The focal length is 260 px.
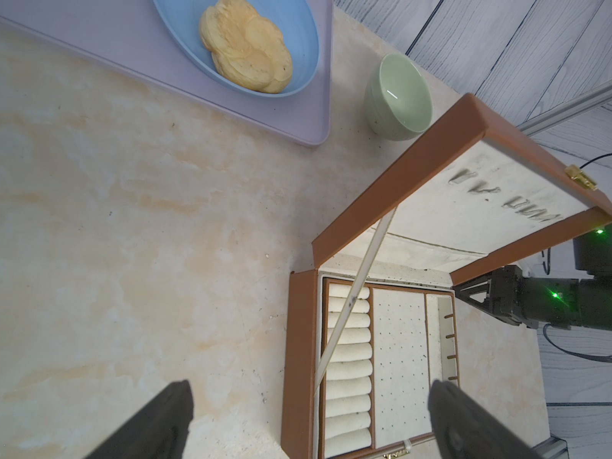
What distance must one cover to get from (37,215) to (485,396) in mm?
659

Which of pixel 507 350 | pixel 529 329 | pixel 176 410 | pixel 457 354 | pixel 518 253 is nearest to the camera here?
pixel 176 410

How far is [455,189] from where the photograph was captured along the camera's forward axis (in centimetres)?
18.9

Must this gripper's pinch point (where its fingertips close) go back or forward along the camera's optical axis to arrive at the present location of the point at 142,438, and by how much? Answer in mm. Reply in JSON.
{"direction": "back", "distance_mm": 30}

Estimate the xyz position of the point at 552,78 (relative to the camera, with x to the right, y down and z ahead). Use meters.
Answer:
(0.522, -0.300, 0.567)

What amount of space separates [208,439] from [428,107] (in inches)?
19.02

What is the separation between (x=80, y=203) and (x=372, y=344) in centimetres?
29.0

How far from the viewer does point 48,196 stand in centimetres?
19.8

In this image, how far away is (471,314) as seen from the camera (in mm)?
478

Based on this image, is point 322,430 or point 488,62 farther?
point 488,62

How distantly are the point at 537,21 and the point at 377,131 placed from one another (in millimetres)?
363

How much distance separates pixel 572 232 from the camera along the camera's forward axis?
25.5cm

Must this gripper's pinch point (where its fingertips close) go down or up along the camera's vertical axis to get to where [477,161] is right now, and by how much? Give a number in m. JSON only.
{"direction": "up", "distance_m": 0.093}

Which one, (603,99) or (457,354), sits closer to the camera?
(457,354)

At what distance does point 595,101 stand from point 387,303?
725mm

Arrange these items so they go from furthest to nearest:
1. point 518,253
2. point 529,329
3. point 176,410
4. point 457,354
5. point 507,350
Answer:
point 529,329, point 507,350, point 457,354, point 518,253, point 176,410

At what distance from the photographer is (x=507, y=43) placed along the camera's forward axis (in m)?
0.499

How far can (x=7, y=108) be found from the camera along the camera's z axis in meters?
0.196

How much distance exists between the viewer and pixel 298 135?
0.335 m

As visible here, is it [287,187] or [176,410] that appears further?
[287,187]

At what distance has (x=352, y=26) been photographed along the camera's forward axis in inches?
17.40

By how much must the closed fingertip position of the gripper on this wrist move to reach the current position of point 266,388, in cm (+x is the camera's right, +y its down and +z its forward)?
(-4.0, 9.8, 16.4)

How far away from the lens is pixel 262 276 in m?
0.277

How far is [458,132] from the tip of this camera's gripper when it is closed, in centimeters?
14.0

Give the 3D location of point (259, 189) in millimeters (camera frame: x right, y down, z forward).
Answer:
(-54, -42, 294)

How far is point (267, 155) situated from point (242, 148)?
31 mm

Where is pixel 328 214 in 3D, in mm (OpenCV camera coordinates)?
(30, -18, 341)
